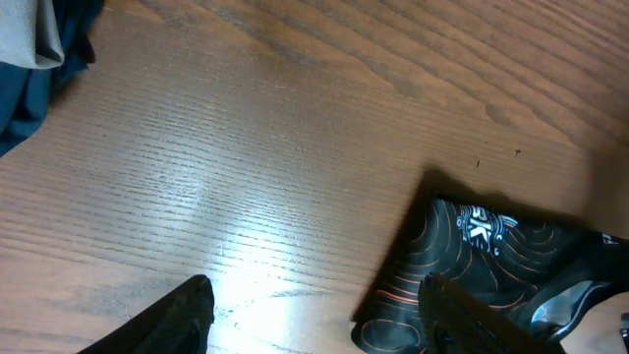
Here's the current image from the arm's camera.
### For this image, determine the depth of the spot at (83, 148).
21.0 centimetres

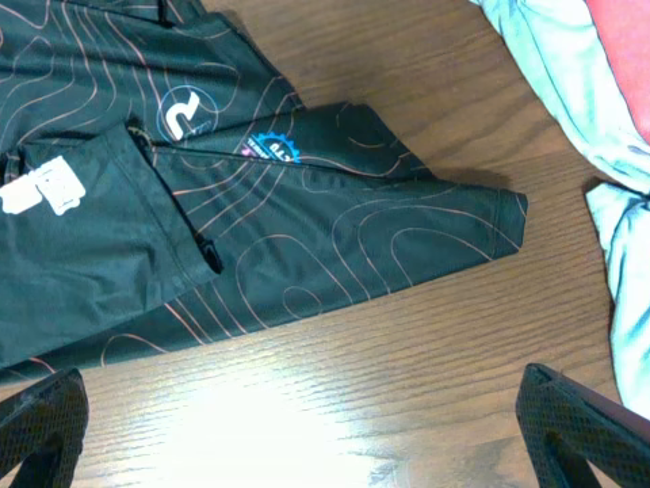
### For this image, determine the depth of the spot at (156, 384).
29.7 centimetres

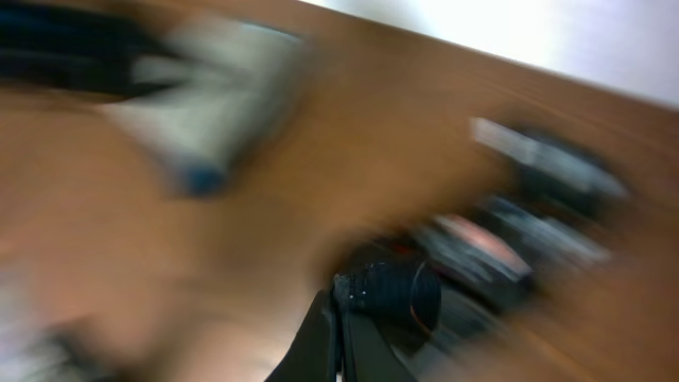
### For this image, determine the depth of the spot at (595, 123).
44.6 centimetres

